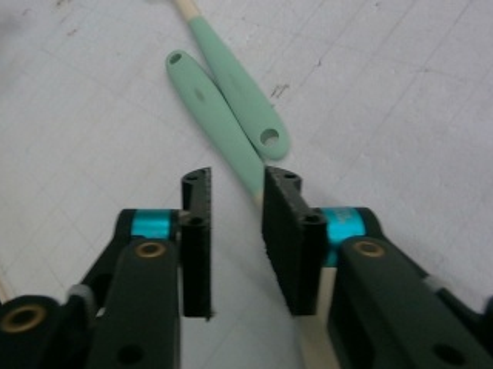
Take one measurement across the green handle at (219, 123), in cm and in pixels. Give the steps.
True size ~ 1.5 cm
Edges: (207, 133), (233, 114)
Apparent size = sqrt((233 - 207)**2 + (133 - 114)**2) = 32 px
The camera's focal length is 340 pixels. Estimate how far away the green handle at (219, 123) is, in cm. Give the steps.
Distance = focal length * true size / apparent size = 340 * 1.5 / 32 = 15.9 cm
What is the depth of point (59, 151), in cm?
20.5
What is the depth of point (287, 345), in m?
0.11
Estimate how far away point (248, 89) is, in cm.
15.7
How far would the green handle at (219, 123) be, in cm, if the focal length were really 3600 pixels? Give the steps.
Distance = focal length * true size / apparent size = 3600 * 1.5 / 32 = 168.8 cm
